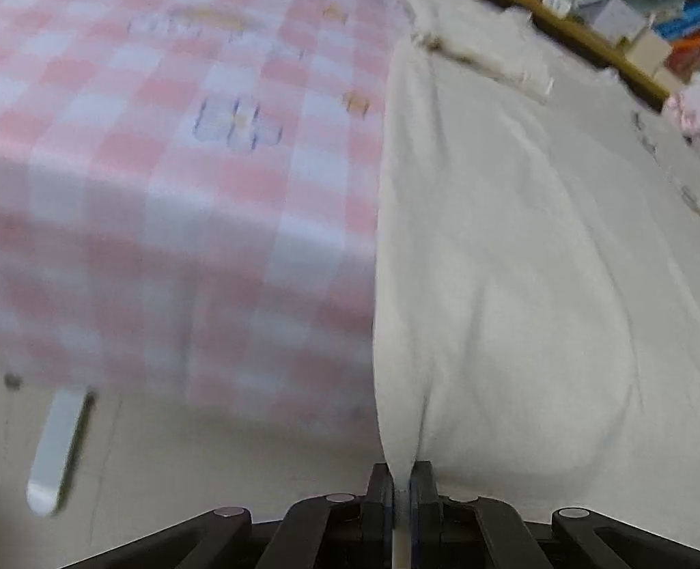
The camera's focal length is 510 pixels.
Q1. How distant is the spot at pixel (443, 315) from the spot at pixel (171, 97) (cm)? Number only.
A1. 15.6

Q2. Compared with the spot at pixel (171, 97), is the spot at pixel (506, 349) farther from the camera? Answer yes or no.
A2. No

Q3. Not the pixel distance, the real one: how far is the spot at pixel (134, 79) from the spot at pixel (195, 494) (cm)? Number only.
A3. 68.2

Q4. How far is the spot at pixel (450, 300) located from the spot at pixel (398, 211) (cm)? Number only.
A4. 4.4

